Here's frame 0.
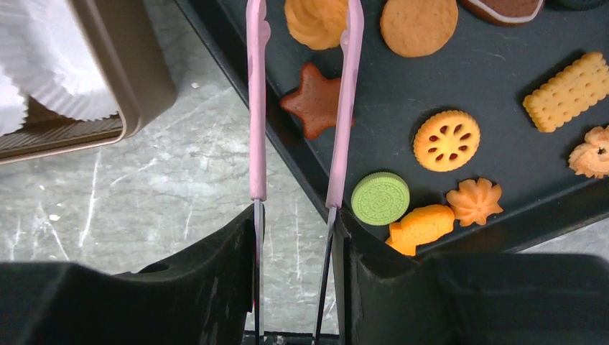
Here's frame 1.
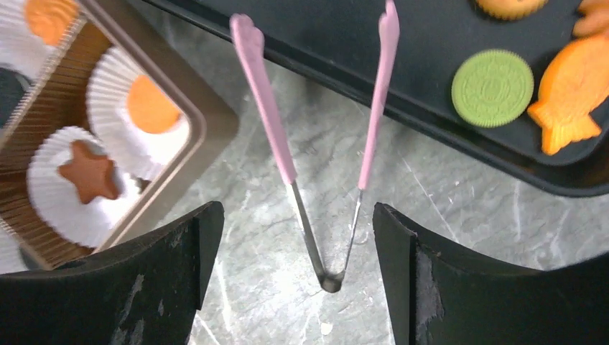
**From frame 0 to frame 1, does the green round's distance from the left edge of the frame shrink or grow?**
grow

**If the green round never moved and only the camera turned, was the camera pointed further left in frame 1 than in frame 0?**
yes

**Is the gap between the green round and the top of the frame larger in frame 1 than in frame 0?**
no

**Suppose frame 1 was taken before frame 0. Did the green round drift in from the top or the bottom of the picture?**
the top

